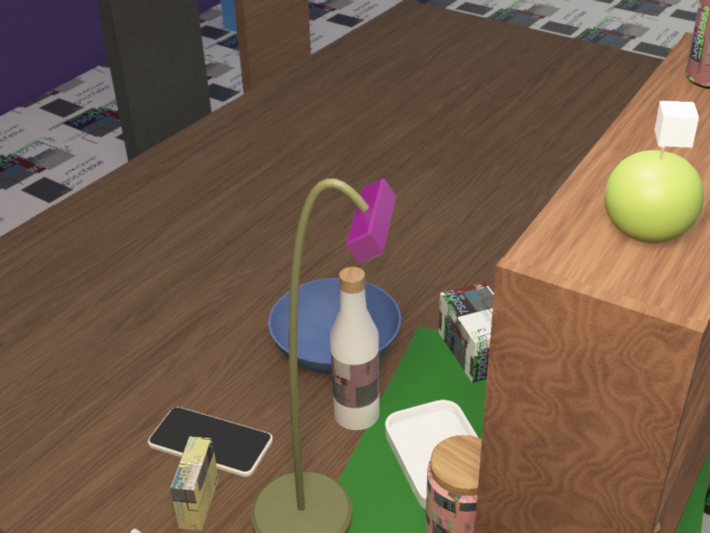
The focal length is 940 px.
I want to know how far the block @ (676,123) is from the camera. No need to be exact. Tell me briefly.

Roughly 84 cm.

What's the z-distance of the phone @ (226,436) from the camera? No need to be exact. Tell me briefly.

About 120 cm from the camera.

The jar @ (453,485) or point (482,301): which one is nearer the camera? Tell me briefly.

Looks like the jar @ (453,485).

